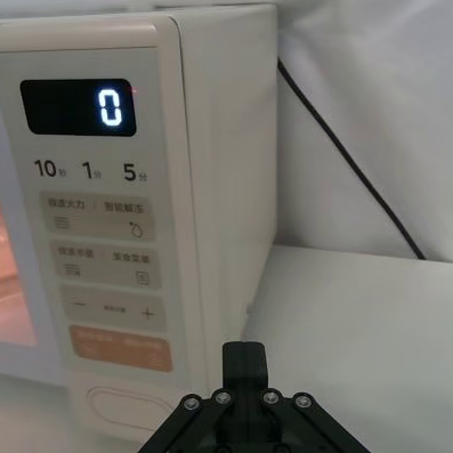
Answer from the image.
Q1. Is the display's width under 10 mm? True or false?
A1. False

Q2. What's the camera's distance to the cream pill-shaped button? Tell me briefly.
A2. About 261 mm.

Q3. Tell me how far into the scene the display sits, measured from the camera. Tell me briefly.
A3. Somewhere near 190 mm.

